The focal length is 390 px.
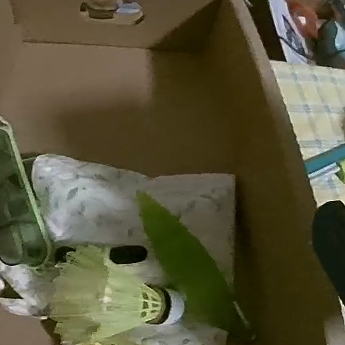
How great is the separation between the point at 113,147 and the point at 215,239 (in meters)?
0.120

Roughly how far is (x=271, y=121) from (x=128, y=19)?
0.186m

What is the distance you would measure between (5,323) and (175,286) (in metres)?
0.118

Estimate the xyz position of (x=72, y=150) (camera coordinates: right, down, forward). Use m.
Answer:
(-0.083, -0.017, 0.319)

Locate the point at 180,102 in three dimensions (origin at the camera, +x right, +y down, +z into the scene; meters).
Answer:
(0.008, -0.065, 0.366)

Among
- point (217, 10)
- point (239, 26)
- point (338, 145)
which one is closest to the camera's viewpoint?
point (239, 26)

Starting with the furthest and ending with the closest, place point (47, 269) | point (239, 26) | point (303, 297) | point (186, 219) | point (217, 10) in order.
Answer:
1. point (217, 10)
2. point (239, 26)
3. point (186, 219)
4. point (47, 269)
5. point (303, 297)

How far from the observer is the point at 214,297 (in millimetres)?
263

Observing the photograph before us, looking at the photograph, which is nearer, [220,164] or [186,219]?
[186,219]

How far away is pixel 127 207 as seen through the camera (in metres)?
0.257

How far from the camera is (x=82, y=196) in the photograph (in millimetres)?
256

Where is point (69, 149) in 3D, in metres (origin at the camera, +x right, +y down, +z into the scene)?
(-0.086, -0.018, 0.319)

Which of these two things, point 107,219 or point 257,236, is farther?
point 257,236

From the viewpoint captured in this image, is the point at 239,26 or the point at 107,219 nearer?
the point at 107,219

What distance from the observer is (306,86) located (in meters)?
0.427

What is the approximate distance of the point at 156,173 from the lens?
0.325 meters

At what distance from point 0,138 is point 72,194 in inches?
2.60

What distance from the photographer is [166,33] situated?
0.375 m

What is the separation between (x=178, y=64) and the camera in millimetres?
390

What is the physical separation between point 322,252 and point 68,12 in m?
0.326

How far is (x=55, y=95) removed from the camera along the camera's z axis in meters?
0.342

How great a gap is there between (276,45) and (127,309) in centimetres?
58.9

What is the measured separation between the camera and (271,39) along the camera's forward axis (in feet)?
2.255
